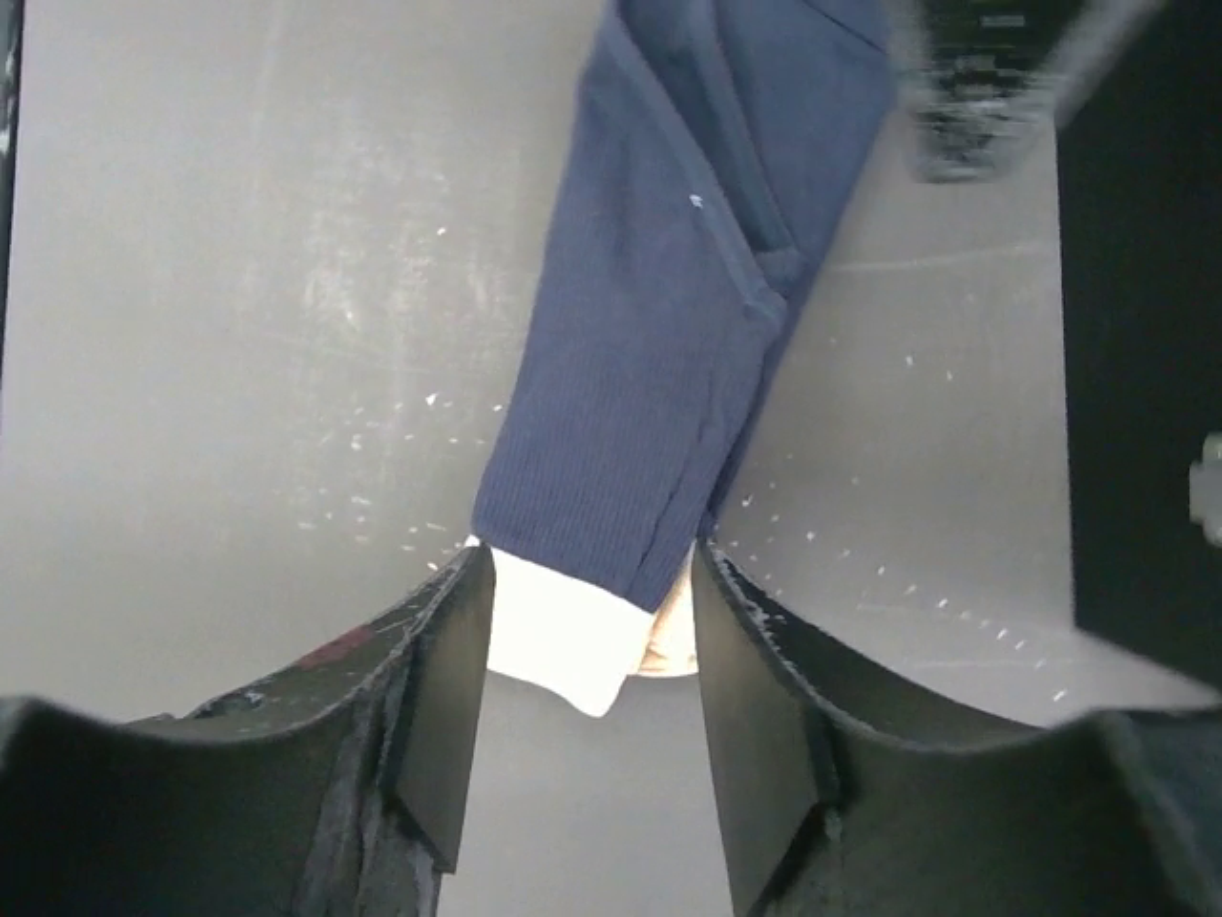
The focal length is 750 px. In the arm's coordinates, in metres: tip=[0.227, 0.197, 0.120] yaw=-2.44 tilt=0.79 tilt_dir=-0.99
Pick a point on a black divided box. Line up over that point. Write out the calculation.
Black divided box: pixel (1138, 157)
Spot straight below the gripper: (563, 507)
Error right in the image ≈ 0.177 m
Error up in the image ≈ 0.109 m
Image right, in the arm's axes = (cos(yaw), sin(yaw)) = (cos(-2.44), sin(-2.44)) = (-0.764, -0.645)
Image up, in the arm's axes = (-sin(yaw), cos(yaw)) = (0.645, -0.764)
Move = error right × image right + error up × image up = 0.177 × (-0.764, -0.645) + 0.109 × (0.645, -0.764) = (-0.065, -0.197) m
Goal = tip + move = (0.227, 0.197) + (-0.065, -0.197) = (0.162, 0.000) m
Distance to move = √((-0.065)² + (-0.197)²) = 0.207 m
Lined up already (within 0.02 m)? 0.207 ≥ 0.02, so no
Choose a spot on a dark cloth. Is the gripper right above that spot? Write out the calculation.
Dark cloth: pixel (732, 113)
Spot straight below the gripper: (563, 507)
Error right in the image ≈ 0.055 m
Error up in the image ≈ 0.126 m
Image right, in the arm's axes = (cos(yaw), sin(yaw)) = (cos(-2.44), sin(-2.44)) = (-0.764, -0.645)
Image up, in the arm's axes = (-sin(yaw), cos(yaw)) = (0.645, -0.764)
Move = error right × image right + error up × image up = 0.055 × (-0.764, -0.645) + 0.126 × (0.645, -0.764) = (0.039, -0.132) m
Goal = tip + move = (0.227, 0.197) + (0.039, -0.132) = (0.266, 0.065) m
Distance to move = √(0.039² + (-0.132)²) = 0.138 m
Lined up (within 0.02 m)? 0.138 ≥ 0.02, so no
